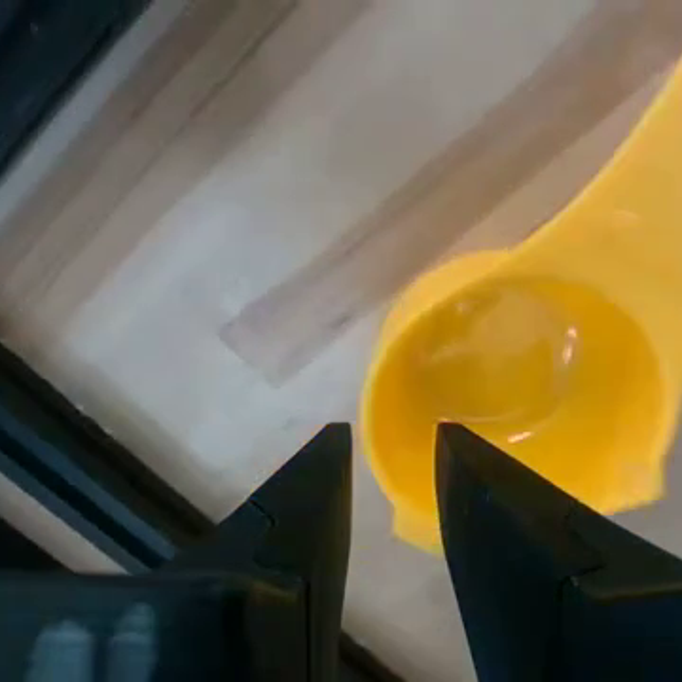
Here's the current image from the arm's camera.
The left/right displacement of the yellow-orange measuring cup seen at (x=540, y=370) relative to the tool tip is 4.3 cm right.
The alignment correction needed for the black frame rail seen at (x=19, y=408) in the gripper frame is 10.2 cm left and 2.0 cm down.
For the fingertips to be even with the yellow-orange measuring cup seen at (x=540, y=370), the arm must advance 5.9 cm.
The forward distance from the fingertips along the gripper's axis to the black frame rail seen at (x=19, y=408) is 6.0 cm.
